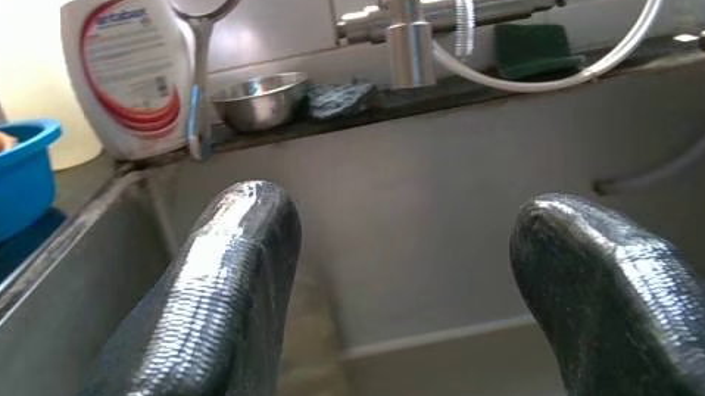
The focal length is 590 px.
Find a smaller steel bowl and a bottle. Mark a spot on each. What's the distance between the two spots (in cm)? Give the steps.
Smaller steel bowl: at (259, 103), depth ≈ 48.0 cm
Bottle: at (122, 37), depth ≈ 45.7 cm
Gap across the image ≈ 11.4 cm
Depth gap = 48.0 - 45.7 = 2.3 cm
Distance = √(gap across the image² + depth gap²) = √(11.4² + 2.3²) = 11.6 cm
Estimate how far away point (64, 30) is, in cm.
45.3
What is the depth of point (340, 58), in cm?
52.5
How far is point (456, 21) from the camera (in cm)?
47.3
